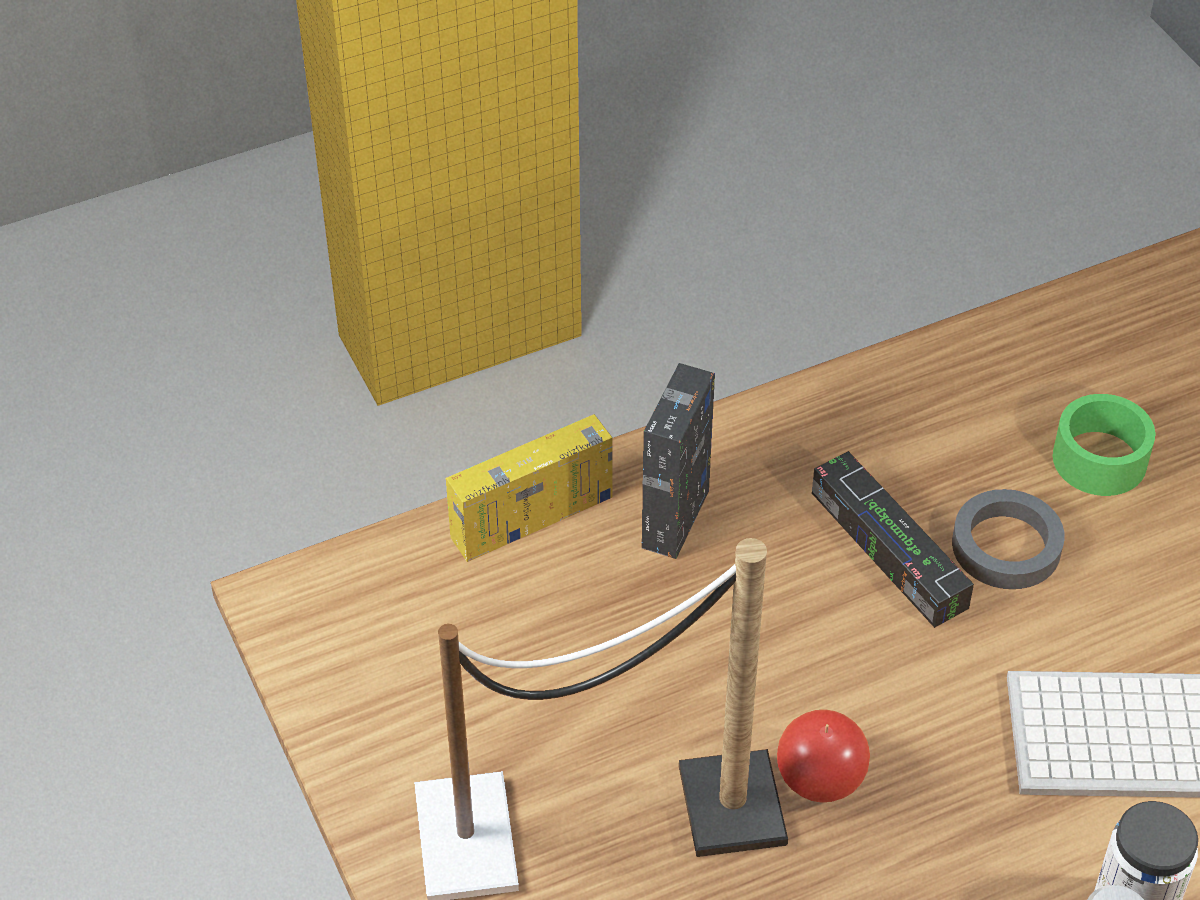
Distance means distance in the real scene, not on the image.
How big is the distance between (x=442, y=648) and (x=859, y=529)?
58.2 cm

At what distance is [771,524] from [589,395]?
55.45 inches

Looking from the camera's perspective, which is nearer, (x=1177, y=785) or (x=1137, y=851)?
(x=1137, y=851)

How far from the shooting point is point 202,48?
3891 millimetres

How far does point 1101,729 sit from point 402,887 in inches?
25.75

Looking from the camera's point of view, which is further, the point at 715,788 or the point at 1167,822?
the point at 715,788

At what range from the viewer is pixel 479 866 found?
2059 millimetres

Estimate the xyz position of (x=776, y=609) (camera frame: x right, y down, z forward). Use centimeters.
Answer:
(17.1, 15.4, 226.1)

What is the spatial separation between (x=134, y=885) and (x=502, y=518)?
3.725 ft

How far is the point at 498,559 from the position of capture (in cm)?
230.2

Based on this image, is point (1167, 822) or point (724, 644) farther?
point (724, 644)

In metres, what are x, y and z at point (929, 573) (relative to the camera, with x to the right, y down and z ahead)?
(0.315, 0.118, 2.238)

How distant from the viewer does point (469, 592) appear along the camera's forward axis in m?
2.276

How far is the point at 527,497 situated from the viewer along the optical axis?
227.8 cm

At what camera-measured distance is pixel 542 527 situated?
2.325m

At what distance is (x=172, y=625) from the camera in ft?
11.229

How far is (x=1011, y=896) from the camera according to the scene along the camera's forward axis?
2.055 m
